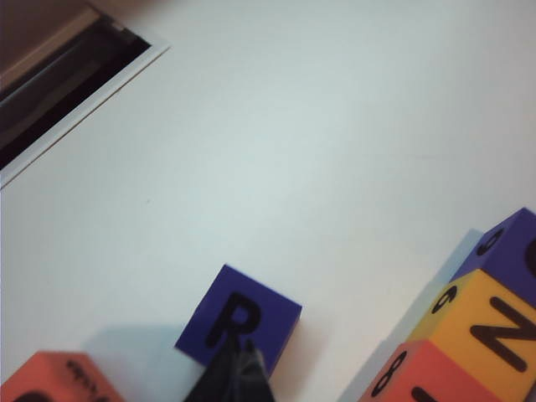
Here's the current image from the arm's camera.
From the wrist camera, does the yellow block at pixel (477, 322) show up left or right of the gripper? Right
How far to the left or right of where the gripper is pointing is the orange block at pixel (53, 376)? Left by 10.5 centimetres
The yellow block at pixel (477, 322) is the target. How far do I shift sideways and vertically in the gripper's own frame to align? Right by 11.4 centimetres, then down by 7.2 centimetres
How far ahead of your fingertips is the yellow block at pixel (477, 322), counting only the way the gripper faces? Approx. 8.1 centimetres
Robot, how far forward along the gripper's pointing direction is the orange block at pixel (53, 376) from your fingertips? Approx. 6.1 centimetres
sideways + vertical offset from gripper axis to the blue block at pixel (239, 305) Left by 1.1 centimetres, then down by 7.0 centimetres
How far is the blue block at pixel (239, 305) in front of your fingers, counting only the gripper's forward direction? Approx. 8.9 centimetres
